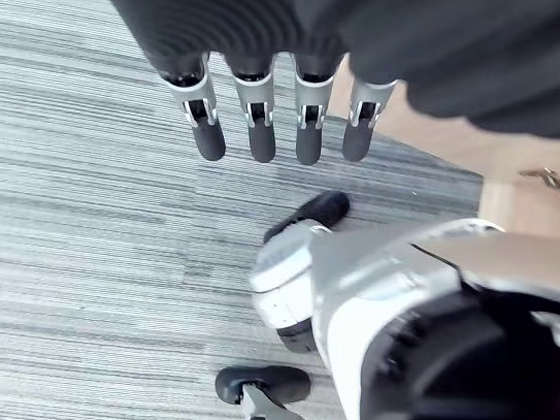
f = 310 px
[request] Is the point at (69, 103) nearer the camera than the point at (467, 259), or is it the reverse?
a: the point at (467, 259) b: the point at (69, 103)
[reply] a
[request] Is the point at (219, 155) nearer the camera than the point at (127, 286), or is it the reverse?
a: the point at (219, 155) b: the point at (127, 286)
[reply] a
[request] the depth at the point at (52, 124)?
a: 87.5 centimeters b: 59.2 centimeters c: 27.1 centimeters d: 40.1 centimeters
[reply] b
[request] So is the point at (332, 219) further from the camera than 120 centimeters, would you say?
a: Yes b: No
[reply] b
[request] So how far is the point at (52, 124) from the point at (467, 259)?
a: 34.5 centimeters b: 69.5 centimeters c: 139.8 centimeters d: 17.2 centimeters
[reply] b
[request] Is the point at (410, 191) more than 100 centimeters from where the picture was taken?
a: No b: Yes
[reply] a
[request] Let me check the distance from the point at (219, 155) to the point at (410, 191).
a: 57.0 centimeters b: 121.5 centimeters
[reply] a
